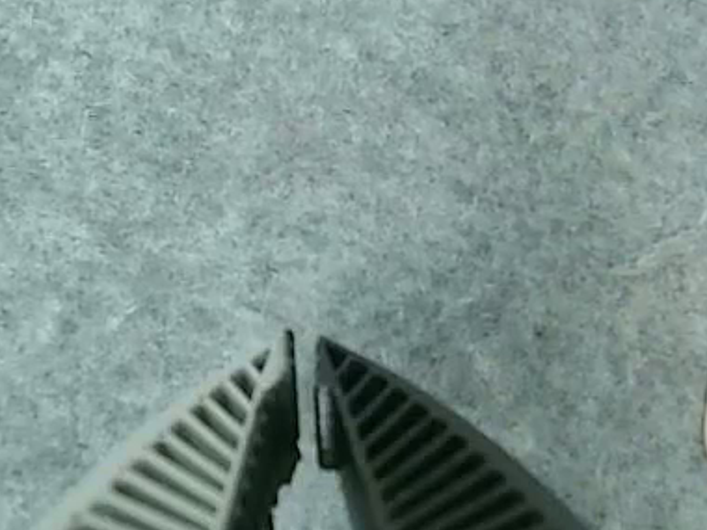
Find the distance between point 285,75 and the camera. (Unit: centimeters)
21.6 cm
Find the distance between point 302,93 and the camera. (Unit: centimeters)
21.5 cm
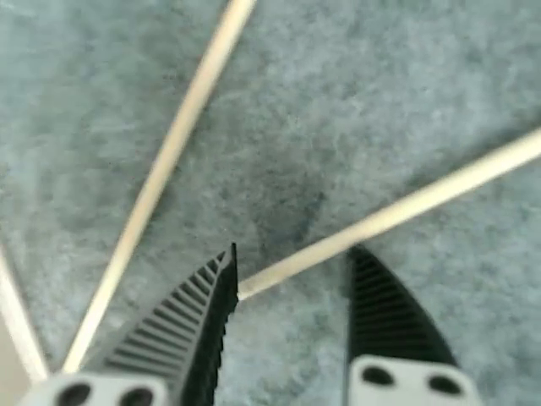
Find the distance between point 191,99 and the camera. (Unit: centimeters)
11.9 cm
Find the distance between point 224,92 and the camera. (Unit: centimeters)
11.7 cm
